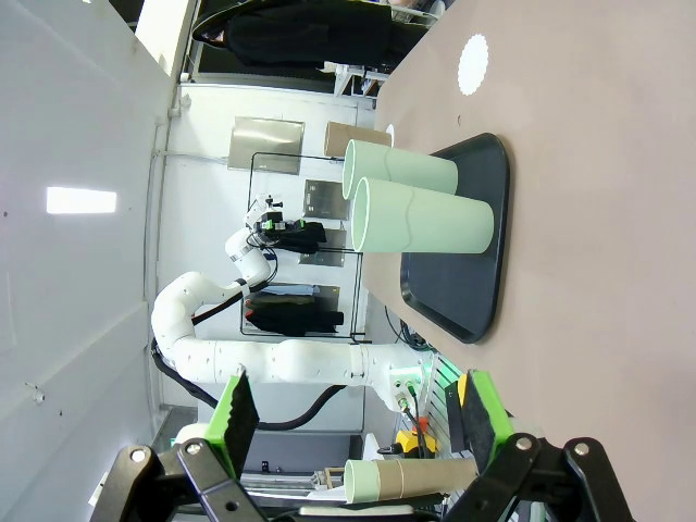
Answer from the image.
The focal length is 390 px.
So how far away from us is the mint cups at column 424, row 222 in this picture?
about 427 mm
Give an estimate of the distance between the mint cups at column 424, row 222 and the surface at column 382, row 227.
about 50 mm
Estimate the camera's range to the surface at column 156, row 20.
about 3293 mm
For the log: distance between the surface at column 401, row 241 and the surface at column 156, row 20?
about 4493 mm
Where along the depth axis is the surface at column 665, row 427, counting from the camera?
about 189 mm
Compute the depth of the surface at column 405, row 147 in camera coordinates.
about 820 mm
